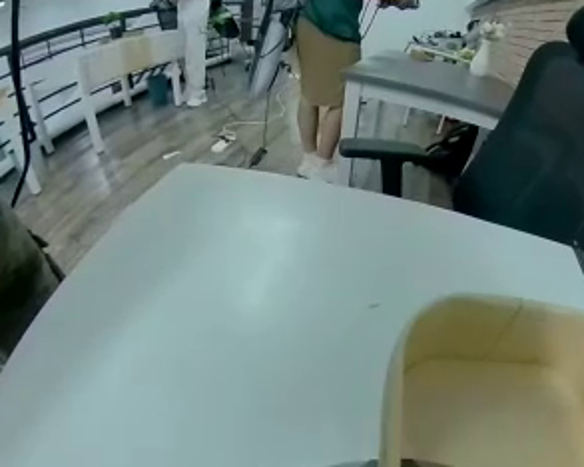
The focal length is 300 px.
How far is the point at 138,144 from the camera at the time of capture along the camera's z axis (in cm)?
264.2

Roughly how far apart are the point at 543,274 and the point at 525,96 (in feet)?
2.12

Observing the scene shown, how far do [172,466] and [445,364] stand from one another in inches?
5.97

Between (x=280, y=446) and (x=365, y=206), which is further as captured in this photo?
(x=365, y=206)

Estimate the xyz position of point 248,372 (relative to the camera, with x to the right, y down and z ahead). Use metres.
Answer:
(-0.030, 0.080, 0.170)

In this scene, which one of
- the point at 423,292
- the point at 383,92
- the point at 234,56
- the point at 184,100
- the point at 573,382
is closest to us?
the point at 573,382

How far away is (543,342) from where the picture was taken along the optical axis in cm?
10.2

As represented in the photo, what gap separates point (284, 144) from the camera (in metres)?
2.45

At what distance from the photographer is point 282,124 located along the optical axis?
281.7 cm

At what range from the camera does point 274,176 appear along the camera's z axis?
13.68 inches

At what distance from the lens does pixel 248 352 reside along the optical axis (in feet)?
0.59

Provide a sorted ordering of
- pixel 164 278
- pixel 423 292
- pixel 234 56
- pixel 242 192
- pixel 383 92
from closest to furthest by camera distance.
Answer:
pixel 423 292
pixel 164 278
pixel 242 192
pixel 383 92
pixel 234 56

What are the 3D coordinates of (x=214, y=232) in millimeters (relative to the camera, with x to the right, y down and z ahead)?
(-68, -2, 276)

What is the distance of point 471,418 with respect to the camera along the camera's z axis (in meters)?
0.10

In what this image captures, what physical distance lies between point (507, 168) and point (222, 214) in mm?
681

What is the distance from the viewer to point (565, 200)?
458 mm

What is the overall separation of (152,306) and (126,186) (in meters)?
2.15

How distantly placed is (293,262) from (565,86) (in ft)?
2.47

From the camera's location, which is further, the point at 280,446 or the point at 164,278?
the point at 164,278

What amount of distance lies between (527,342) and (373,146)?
0.71 meters

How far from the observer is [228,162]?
2.22 meters

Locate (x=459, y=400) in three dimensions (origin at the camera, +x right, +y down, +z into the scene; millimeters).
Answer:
(74, 75, 107)

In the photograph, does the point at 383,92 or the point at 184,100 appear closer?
the point at 383,92
